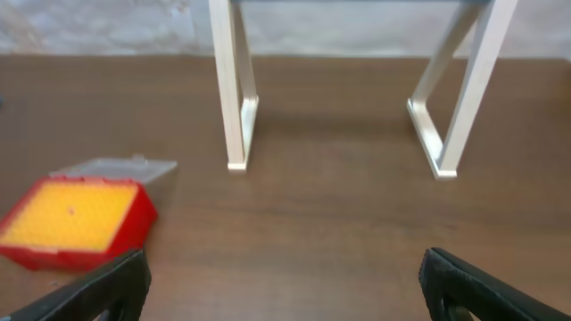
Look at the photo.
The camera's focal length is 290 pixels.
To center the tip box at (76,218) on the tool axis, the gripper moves 215 mm to the left and 118 mm down.
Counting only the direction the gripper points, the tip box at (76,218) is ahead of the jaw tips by 156 mm.
